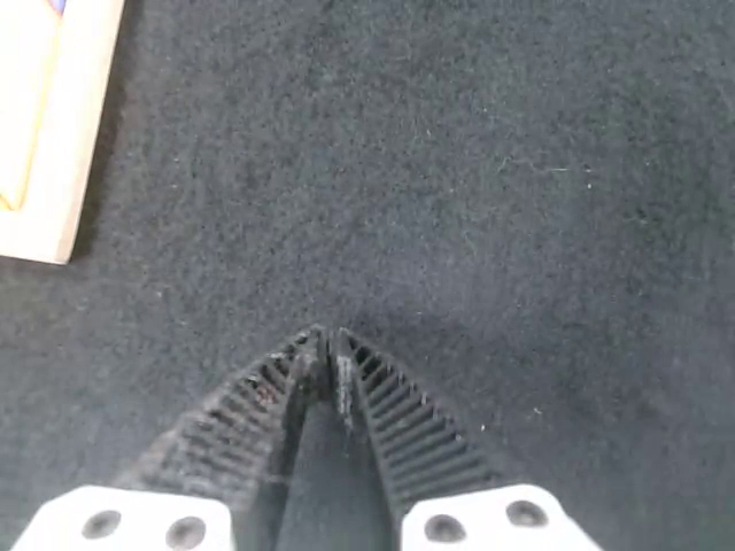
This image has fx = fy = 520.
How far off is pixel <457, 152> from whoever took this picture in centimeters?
Roughly 15.0 centimetres.
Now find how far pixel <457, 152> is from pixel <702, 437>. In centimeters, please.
approx 10.3 centimetres
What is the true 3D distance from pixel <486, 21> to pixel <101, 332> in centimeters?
They're about 14.0 centimetres apart.
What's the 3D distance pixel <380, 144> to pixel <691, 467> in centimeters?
approx 12.3 centimetres
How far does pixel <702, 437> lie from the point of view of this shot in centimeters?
Close to 14.2 centimetres.
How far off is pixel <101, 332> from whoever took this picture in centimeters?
14.3 centimetres, roughly.
